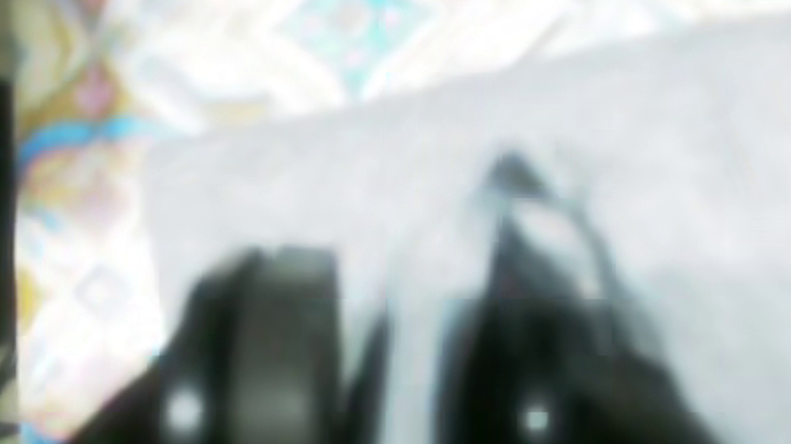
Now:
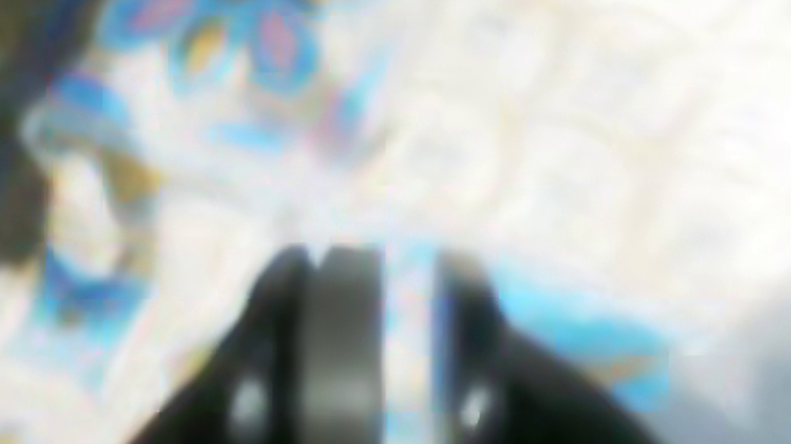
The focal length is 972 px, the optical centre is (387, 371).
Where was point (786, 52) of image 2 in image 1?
out of view
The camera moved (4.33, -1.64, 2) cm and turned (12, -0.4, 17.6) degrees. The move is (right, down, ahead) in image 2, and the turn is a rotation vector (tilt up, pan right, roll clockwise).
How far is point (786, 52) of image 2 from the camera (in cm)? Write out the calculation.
Same point in image 1: out of view, so can't triangulate
Depth by eye ≈ 17.3 cm
